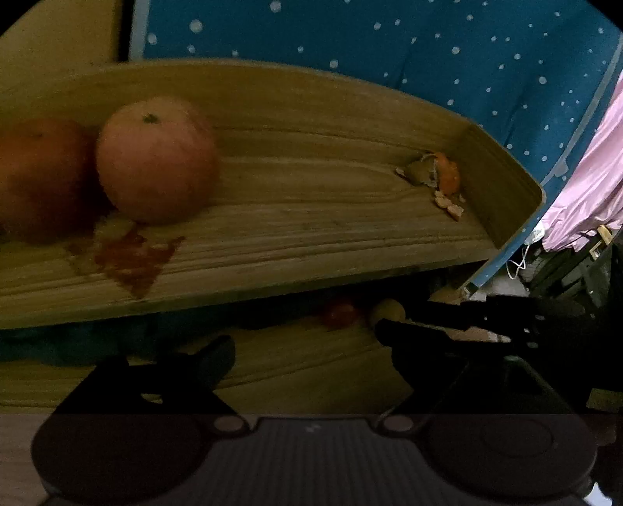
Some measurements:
- Say the depth of the spot at (291, 168). In cm, please. Roughly is fine.
= 19
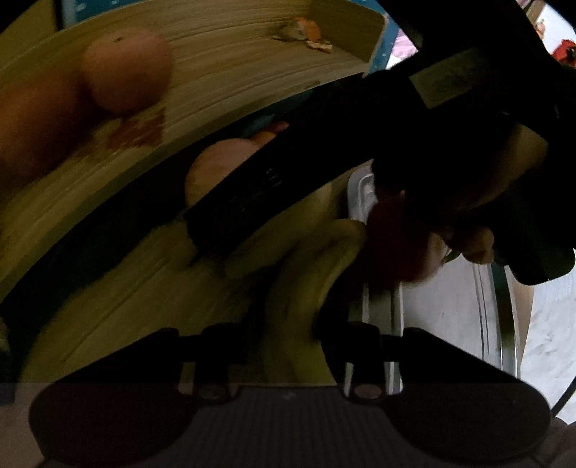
- Say the depth of the spot at (267, 124). In cm, please. Roughly is fine.
= 23
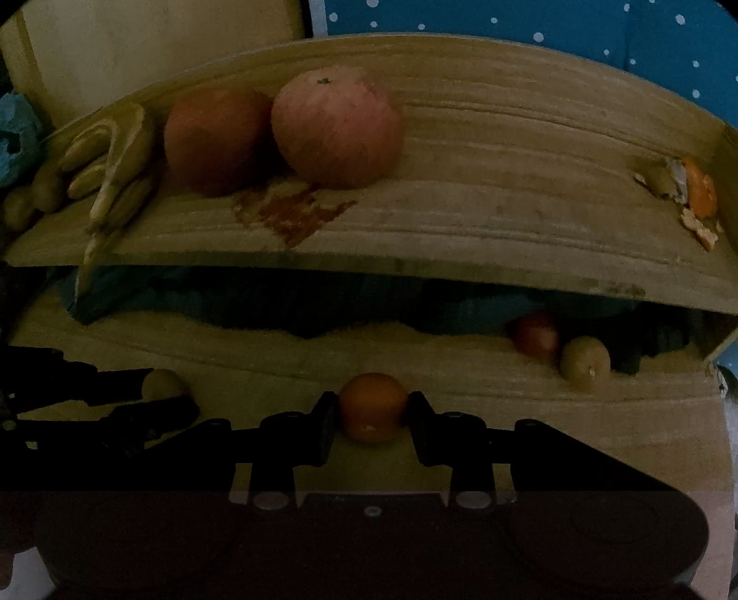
- Say the depth of the spot at (608, 184). In cm, please. Roughly is fine.
= 16
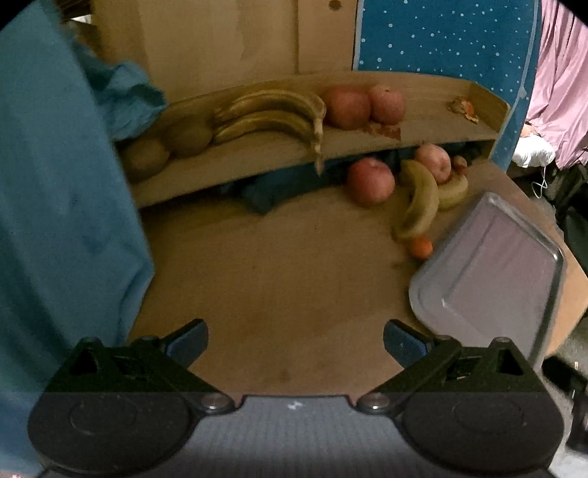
- Say the depth of the spot at (355, 282). In cm, please. Roughly is fine.
= 30
